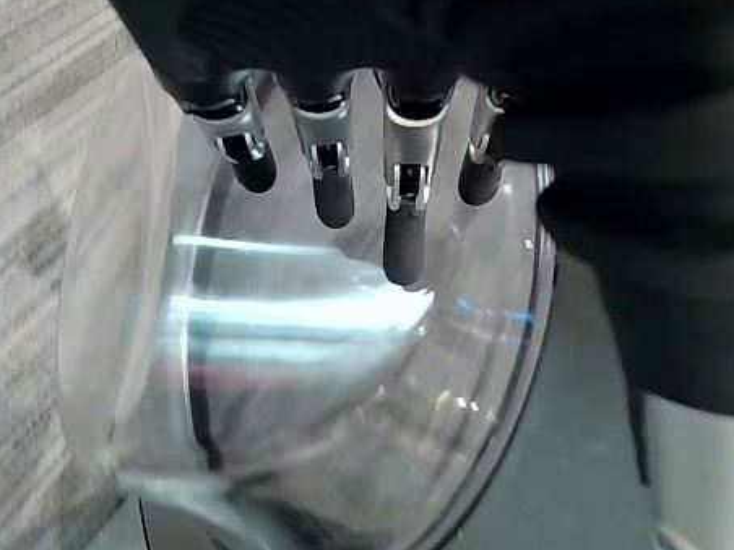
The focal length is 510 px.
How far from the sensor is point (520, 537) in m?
0.156

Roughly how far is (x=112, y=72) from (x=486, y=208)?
618mm

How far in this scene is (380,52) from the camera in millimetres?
76

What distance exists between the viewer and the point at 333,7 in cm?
6.7

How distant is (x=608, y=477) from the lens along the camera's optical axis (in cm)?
13.9

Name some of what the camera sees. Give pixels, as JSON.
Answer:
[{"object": "clear glass bowl", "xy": [294, 412]}]

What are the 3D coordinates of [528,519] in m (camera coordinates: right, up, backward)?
(0.051, -0.077, -0.155)

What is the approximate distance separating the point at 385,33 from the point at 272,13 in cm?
1.6

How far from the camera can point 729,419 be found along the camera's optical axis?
6.0 cm

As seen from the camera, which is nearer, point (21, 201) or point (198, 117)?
point (198, 117)

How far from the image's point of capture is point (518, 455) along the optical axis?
16.5cm

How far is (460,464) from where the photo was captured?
182 millimetres

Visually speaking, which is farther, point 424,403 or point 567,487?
point 424,403

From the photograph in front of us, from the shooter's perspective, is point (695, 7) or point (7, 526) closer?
point (695, 7)

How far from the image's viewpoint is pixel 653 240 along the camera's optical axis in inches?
2.18

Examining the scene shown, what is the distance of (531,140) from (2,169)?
66.3cm

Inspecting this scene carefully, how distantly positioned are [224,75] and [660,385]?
9.2cm

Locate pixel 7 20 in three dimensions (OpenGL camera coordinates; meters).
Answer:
(-0.396, 0.280, -0.588)
